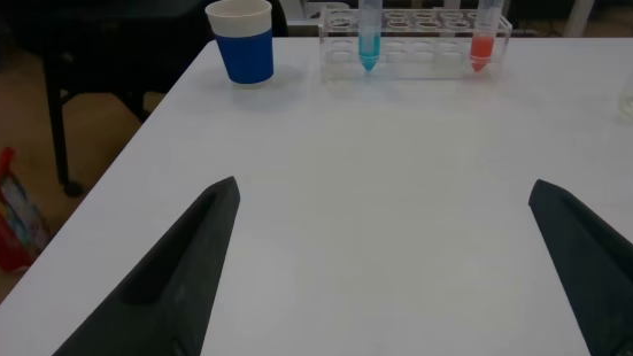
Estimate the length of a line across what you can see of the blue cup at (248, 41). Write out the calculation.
Physical span ≈ 6.4 cm
Edge pixels: (217, 42), (271, 41)
Span in the image = √((271 − 217)² + (42 − 41)²) = 54 px
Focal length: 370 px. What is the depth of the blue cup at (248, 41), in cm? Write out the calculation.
Distance = focal length × physical span / span in the image = 370 × 6.4 / 54 = 43.9 cm
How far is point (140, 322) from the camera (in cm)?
8.1
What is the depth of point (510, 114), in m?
0.435
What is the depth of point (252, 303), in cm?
25.5
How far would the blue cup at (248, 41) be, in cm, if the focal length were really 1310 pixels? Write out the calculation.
Distance = focal length × physical span / span in the image = 1310 × 6.4 / 54 = 155.3 cm
